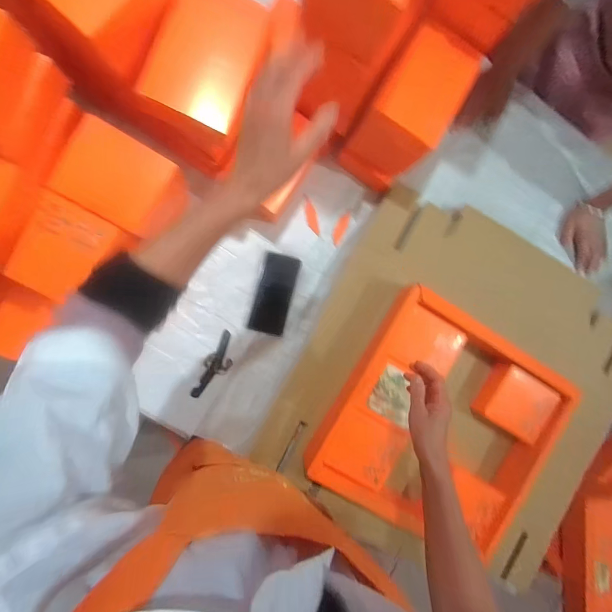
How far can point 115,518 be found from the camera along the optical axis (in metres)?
0.189

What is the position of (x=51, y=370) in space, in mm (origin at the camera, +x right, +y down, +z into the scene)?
(-169, 43, 220)

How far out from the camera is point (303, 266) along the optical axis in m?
0.680

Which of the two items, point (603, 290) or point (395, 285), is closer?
point (395, 285)

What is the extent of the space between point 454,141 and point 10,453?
2.752ft

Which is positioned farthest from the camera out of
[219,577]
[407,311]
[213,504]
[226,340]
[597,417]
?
[597,417]

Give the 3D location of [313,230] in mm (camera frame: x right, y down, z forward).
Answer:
(16, -156, 686)

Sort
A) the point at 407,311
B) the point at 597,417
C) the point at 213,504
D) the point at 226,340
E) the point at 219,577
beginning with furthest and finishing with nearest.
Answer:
the point at 597,417 → the point at 226,340 → the point at 407,311 → the point at 213,504 → the point at 219,577

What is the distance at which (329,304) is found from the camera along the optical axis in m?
0.680

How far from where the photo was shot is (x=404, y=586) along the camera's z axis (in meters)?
0.585

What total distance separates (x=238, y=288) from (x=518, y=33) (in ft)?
2.458

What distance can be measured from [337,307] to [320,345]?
0.278ft

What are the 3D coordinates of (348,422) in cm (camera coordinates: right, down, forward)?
(7.8, 21.6, 61.5)

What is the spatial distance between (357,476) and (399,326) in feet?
0.944

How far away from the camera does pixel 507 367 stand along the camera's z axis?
66.8 cm

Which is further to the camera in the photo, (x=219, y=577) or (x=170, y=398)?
(x=170, y=398)

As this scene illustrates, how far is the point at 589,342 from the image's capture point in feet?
2.493

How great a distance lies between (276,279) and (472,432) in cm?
53.2

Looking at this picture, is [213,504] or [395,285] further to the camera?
[395,285]

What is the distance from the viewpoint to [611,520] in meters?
0.916

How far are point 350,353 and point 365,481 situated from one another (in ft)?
0.777

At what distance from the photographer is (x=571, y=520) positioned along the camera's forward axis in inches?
34.04

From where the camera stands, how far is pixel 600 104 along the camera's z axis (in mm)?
809
